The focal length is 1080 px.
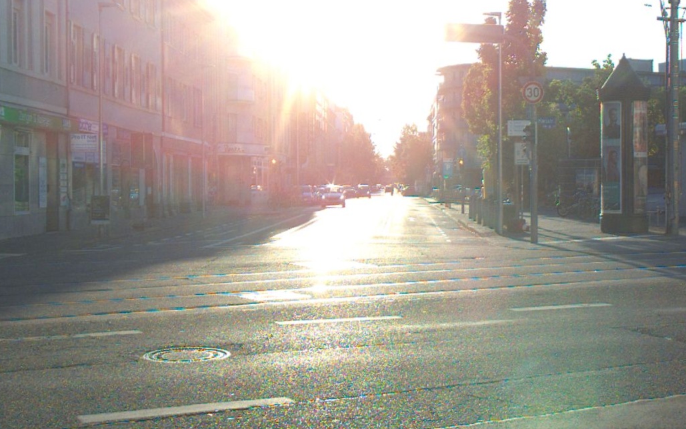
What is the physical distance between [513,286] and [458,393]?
303 inches

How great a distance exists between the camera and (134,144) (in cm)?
4054

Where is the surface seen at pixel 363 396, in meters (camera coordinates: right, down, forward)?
(0.15, 1.27, 7.94)

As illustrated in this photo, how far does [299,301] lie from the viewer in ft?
46.0

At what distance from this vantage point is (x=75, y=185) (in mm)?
39218

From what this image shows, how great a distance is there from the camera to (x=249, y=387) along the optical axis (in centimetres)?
824

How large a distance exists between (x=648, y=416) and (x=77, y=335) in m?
6.14

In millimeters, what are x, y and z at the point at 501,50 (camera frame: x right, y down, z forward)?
(5277, -5237, 35688)

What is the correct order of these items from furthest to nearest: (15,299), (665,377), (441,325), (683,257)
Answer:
(683,257)
(15,299)
(441,325)
(665,377)

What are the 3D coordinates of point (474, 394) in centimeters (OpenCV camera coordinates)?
(97, 127, 792)

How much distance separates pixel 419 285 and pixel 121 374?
7659 millimetres

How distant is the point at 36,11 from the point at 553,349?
29.0 m

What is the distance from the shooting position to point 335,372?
8.70 m

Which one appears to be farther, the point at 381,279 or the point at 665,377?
the point at 381,279

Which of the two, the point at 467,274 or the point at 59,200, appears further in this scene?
the point at 59,200

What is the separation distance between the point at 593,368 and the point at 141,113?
4224cm

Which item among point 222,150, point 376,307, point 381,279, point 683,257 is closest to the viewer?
point 376,307

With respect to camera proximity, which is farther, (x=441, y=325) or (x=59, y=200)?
(x=59, y=200)

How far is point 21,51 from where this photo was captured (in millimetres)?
34631

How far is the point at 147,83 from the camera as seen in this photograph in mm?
50664

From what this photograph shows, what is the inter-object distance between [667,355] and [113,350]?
5081mm

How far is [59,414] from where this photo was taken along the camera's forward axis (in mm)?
7406

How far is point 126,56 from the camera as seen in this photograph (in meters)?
46.5
